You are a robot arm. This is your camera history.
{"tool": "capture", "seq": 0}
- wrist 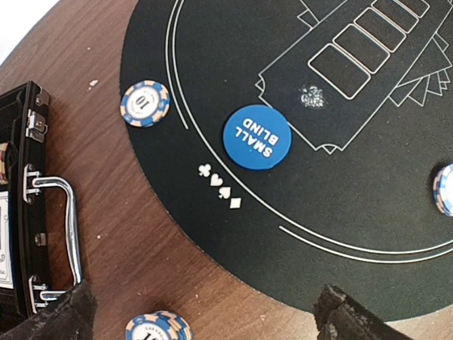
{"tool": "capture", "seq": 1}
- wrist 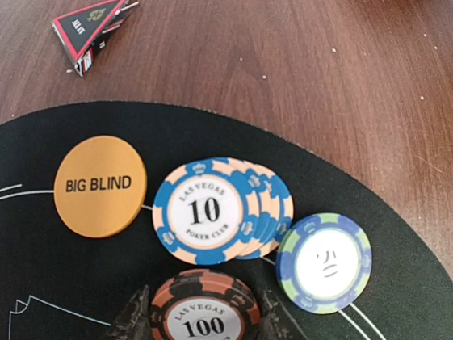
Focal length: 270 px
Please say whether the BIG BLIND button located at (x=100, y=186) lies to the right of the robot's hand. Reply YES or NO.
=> NO.
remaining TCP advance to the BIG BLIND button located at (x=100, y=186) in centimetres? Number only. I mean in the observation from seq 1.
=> 4
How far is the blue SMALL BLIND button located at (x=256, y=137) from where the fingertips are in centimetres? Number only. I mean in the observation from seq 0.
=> 12
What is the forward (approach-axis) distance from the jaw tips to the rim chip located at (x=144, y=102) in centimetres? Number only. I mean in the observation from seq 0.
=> 15
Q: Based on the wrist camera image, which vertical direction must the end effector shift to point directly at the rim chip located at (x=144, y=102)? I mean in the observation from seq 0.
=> up
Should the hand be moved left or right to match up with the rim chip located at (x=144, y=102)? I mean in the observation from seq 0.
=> left
